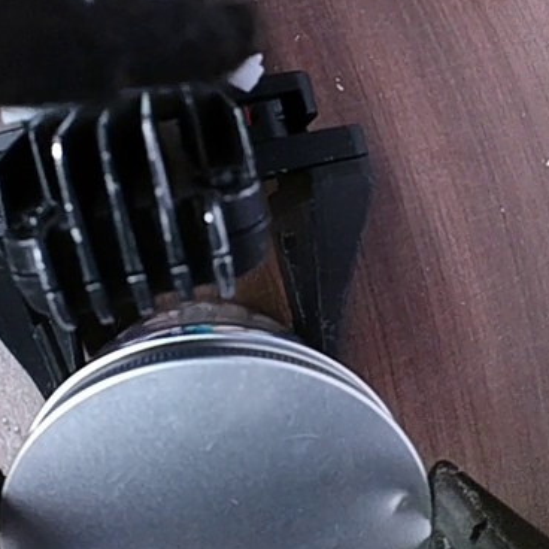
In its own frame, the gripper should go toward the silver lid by 0.2 cm left and 2.0 cm up.
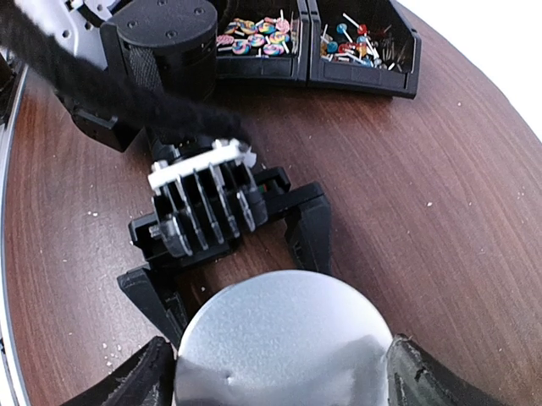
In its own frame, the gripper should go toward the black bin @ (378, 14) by 13.8 cm right and 19.3 cm up.
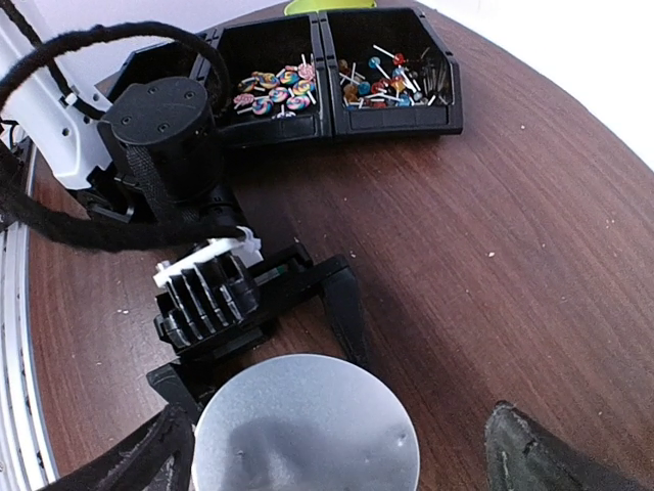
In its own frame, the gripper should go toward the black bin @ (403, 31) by 8.3 cm right and 17.7 cm up.
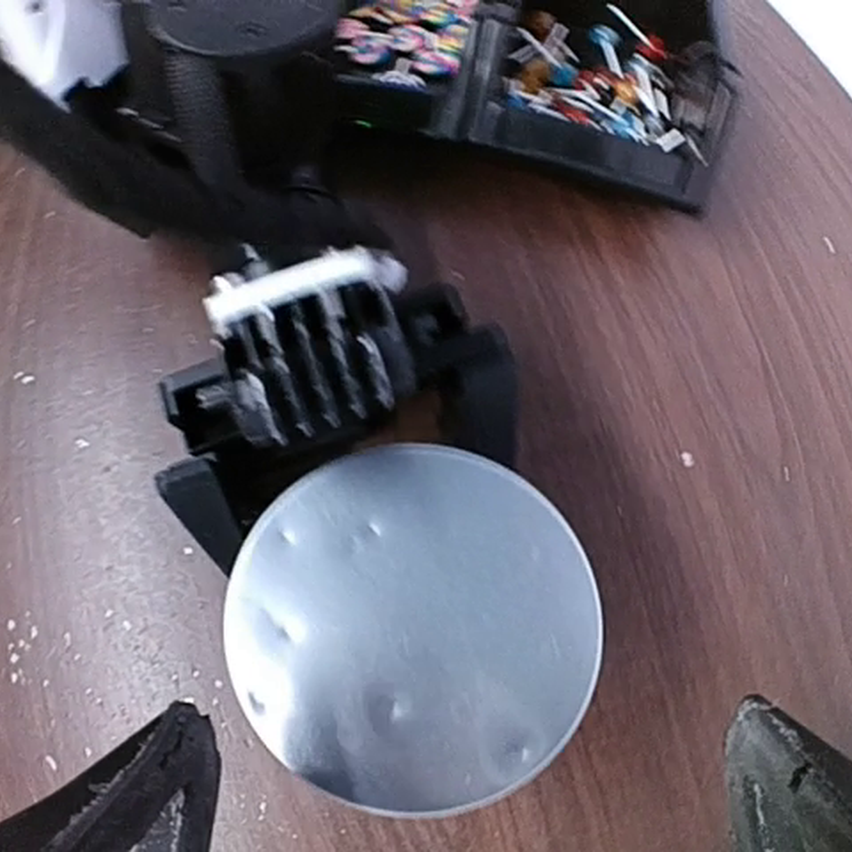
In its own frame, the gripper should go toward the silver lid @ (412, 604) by 1.2 cm left and 0.1 cm up.
